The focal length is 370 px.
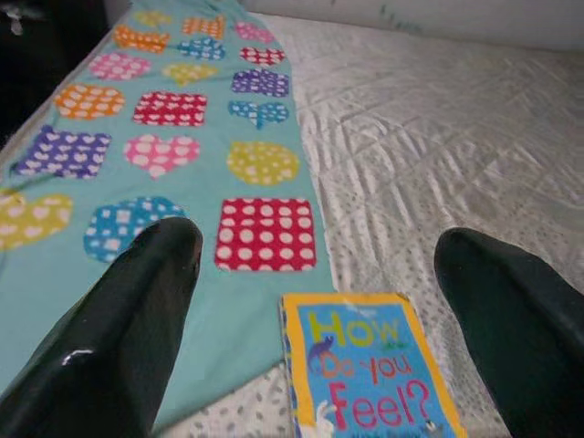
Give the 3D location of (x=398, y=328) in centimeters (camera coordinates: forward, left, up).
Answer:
(43.8, -11.9, -12.6)

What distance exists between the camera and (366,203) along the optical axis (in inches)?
23.92

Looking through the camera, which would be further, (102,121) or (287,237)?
(102,121)

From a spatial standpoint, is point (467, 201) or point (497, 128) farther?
point (497, 128)

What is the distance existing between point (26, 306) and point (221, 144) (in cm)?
38.5

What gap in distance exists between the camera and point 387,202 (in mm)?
615

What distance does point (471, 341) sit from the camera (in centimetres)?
8.6

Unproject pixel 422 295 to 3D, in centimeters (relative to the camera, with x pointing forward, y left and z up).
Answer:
(48.6, -16.5, -9.6)

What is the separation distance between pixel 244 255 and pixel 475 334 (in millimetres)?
425

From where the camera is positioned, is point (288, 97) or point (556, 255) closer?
point (556, 255)

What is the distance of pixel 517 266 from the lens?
73 millimetres

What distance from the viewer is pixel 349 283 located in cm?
48.8

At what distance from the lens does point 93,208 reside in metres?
0.522

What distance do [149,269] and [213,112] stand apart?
2.381 feet

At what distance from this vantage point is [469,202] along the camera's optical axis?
2.124 ft

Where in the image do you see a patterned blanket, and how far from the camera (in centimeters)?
[163,174], 59.2 centimeters

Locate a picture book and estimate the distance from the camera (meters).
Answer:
(370,366), 0.398 meters

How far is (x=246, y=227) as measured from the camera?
20.77 inches

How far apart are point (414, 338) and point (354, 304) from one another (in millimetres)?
78
